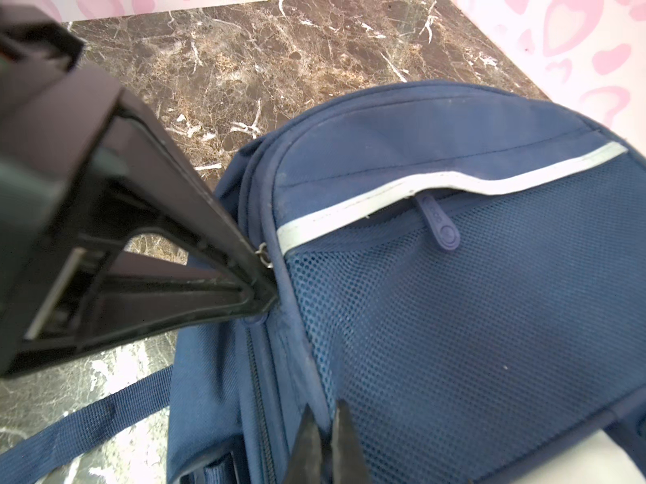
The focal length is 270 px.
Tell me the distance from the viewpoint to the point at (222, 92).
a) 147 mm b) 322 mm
b) 322 mm
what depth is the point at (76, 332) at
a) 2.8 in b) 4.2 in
a) 2.8 in
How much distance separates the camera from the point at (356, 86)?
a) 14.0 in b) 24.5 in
a) 14.0 in
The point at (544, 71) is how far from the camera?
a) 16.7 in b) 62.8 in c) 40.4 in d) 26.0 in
a) 16.7 in
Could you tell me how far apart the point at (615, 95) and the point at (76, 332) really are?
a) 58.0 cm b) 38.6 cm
a) 58.0 cm
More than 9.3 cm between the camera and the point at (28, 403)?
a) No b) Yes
b) Yes
